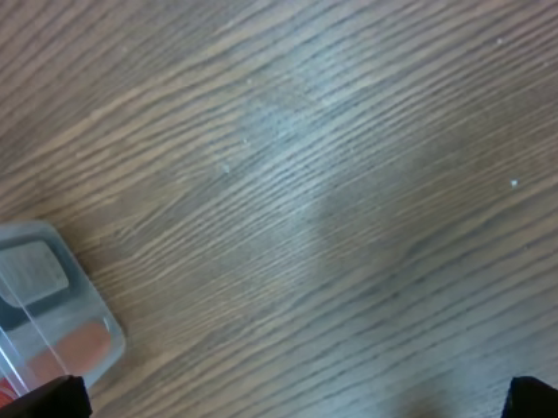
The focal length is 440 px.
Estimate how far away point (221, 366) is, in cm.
30.4
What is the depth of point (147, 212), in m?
0.289
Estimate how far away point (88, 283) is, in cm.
30.3
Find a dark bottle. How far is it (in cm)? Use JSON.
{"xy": [22, 274], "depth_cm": 25.2}
